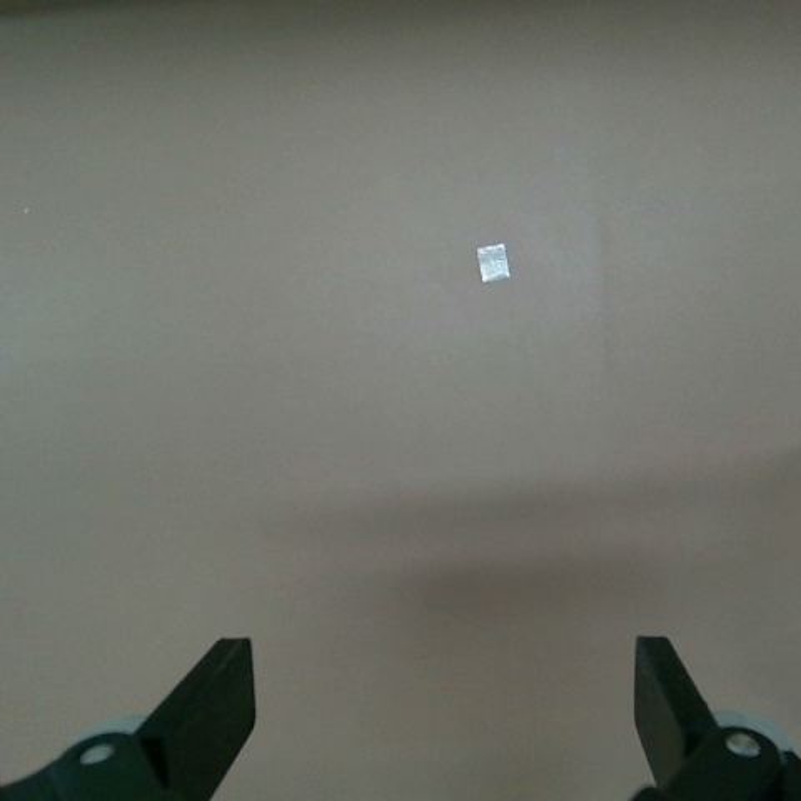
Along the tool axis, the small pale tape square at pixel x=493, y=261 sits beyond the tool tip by 40 cm.
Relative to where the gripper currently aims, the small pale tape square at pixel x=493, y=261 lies 2 cm right and 15 cm up.
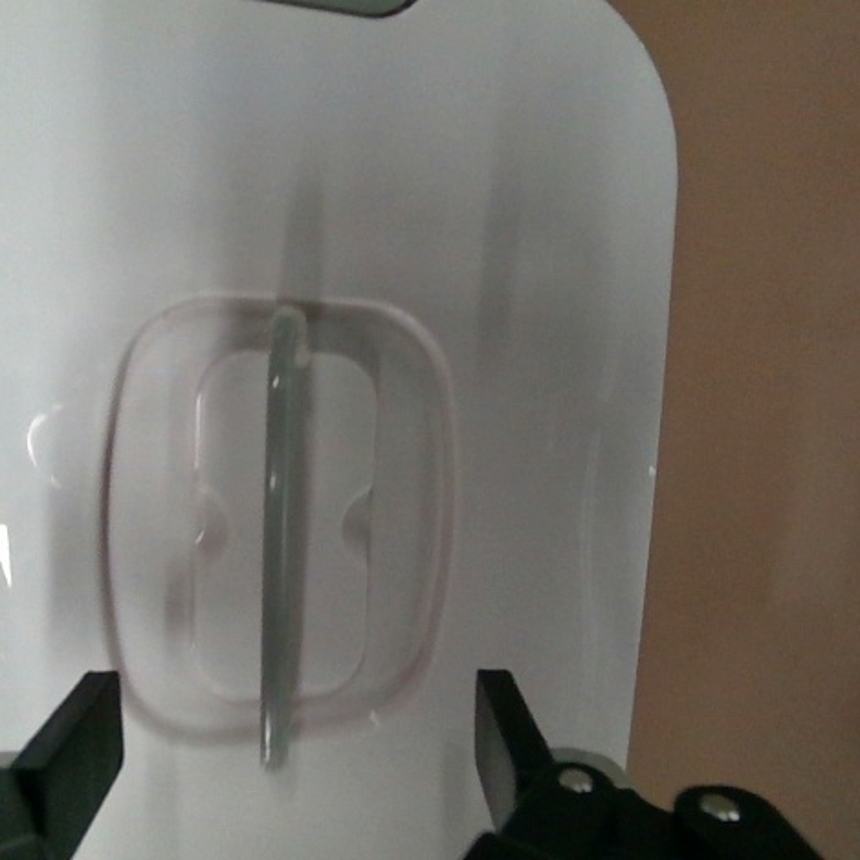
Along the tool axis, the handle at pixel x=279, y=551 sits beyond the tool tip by 7 cm.
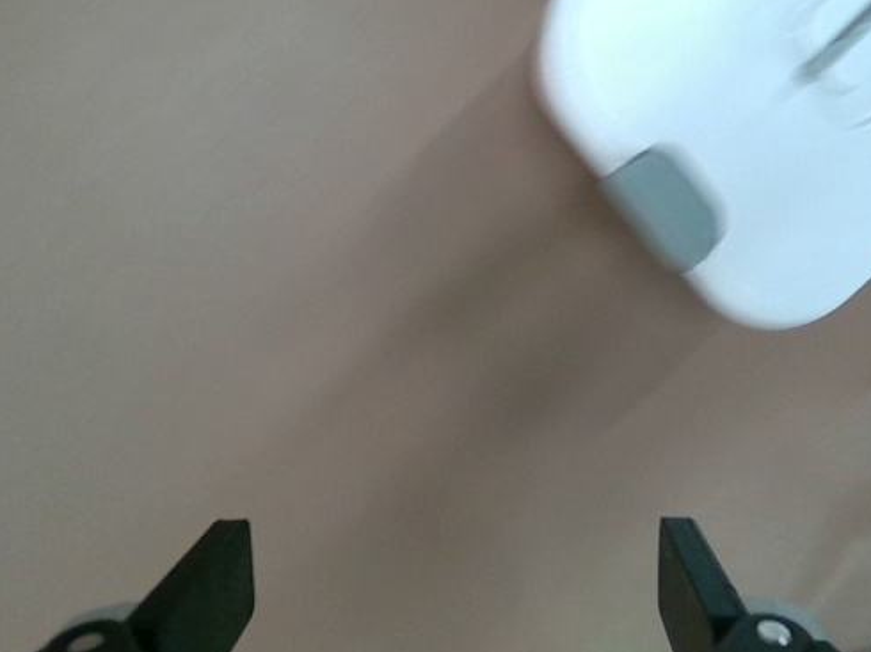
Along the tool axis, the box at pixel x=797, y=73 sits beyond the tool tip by 19 cm.
